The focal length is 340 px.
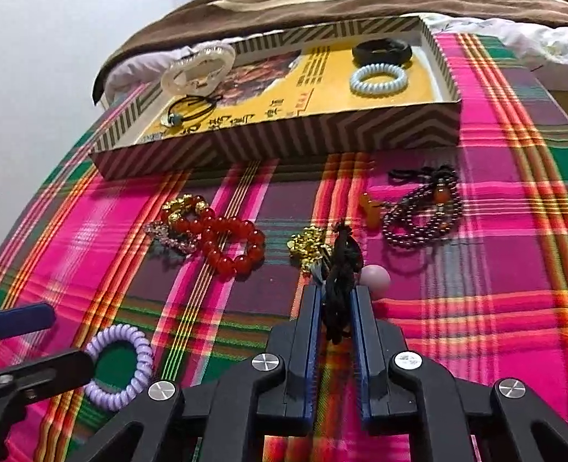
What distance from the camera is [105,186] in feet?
0.987

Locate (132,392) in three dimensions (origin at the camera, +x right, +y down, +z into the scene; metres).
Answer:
(-0.079, 0.081, 0.143)

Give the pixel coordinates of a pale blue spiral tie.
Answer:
(379, 79)

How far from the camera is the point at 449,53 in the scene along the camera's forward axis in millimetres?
303

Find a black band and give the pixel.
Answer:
(381, 51)

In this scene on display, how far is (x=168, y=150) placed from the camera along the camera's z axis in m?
0.255

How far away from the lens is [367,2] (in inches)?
27.08

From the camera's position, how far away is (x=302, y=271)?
174 millimetres

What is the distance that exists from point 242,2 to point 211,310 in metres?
1.016

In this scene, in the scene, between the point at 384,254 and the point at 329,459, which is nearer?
the point at 329,459

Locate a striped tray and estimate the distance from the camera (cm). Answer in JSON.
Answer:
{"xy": [280, 146], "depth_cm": 23.4}

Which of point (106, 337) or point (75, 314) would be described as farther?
point (75, 314)

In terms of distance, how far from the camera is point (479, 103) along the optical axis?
228 millimetres

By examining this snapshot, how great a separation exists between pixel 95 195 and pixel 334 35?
0.327 m

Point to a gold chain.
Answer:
[308,247]

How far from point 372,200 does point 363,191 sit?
10 mm

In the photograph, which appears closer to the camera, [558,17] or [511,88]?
[511,88]

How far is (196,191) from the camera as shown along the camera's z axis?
24.9 centimetres

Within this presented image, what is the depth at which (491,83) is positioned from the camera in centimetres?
24.3

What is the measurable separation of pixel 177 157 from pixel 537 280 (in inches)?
10.26

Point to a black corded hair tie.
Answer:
(341,277)

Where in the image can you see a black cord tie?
(187, 110)

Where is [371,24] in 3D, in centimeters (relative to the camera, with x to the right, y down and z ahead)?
(9.8, -24.7, 33.9)
